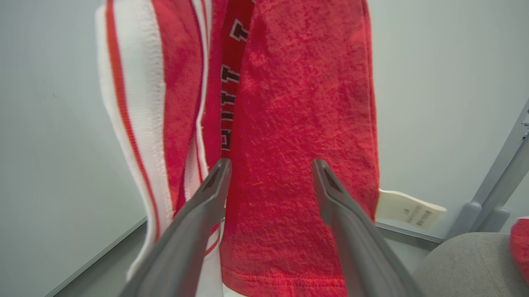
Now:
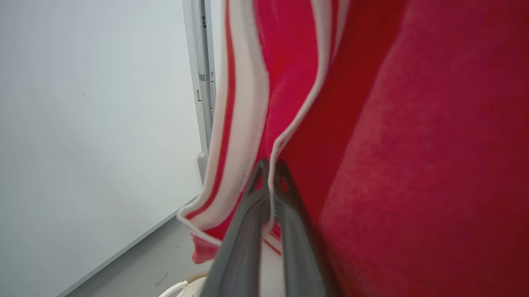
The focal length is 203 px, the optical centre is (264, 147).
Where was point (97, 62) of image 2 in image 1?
[59, 62]
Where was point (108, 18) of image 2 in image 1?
[68, 19]
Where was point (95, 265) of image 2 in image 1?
[70, 272]
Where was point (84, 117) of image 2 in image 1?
[49, 117]
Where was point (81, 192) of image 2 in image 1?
[49, 194]
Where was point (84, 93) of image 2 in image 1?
[47, 93]
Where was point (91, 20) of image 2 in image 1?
[51, 21]
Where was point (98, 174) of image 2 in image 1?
[66, 176]
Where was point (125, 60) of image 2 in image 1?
[88, 60]
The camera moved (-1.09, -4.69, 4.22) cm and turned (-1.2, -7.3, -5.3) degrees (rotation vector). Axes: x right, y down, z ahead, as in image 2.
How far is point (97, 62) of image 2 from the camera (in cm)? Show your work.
Same point in image 1: (59, 62)
Lens distortion: too large to triangulate
Estimated depth ≈ 39.7 cm
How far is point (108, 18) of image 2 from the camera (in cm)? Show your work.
Same point in image 1: (68, 19)
Lens distortion: too large to triangulate
Estimated depth ≈ 38.8 cm
